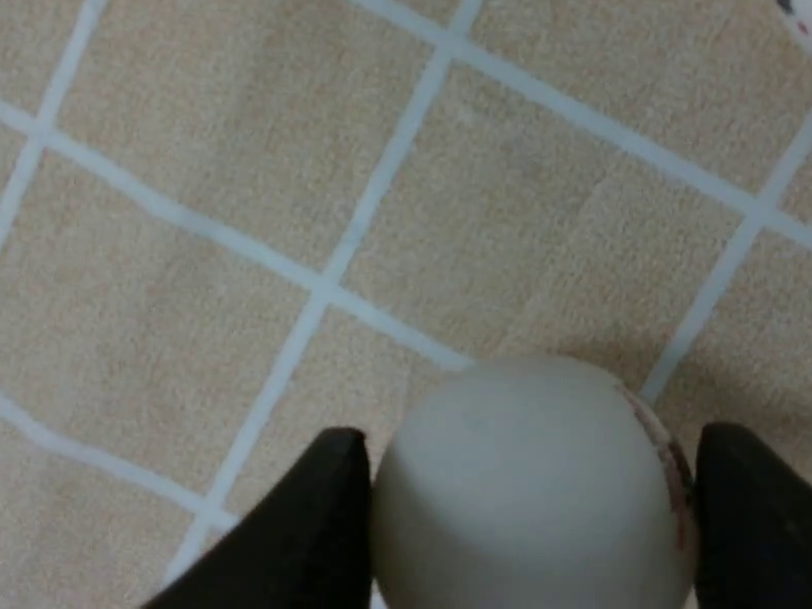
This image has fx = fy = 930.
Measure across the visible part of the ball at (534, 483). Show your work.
Physical size ≈ 3.6 cm
Edge pixels: (374, 483), (691, 483)
Apparent size = 691 − 374 = 317 px
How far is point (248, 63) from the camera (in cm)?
13.0
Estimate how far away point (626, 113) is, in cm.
12.6
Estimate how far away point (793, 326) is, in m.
0.128
